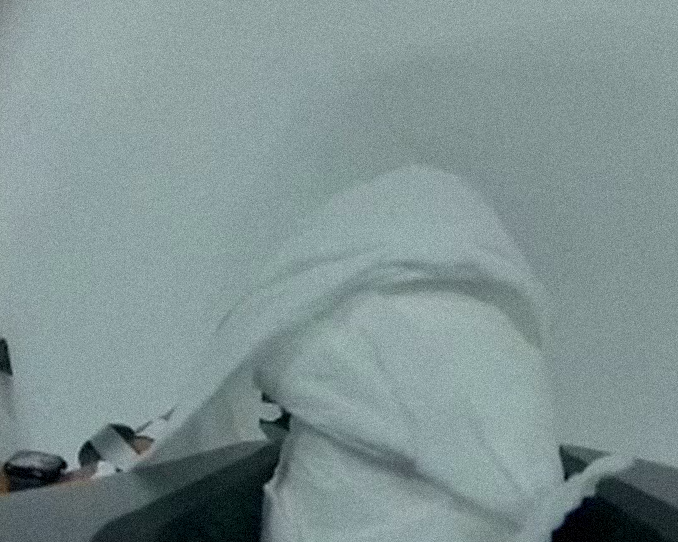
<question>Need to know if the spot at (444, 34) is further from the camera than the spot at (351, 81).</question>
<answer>Nope</answer>
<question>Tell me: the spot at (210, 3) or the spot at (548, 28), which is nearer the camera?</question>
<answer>The spot at (548, 28)</answer>
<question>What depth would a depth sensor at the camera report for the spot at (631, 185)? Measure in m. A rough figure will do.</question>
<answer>0.25 meters</answer>
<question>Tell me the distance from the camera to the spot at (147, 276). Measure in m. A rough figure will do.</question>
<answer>0.52 meters</answer>
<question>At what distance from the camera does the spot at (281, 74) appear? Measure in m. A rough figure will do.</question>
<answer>0.41 meters</answer>
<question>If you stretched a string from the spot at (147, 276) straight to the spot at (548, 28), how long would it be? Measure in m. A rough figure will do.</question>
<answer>0.57 meters</answer>
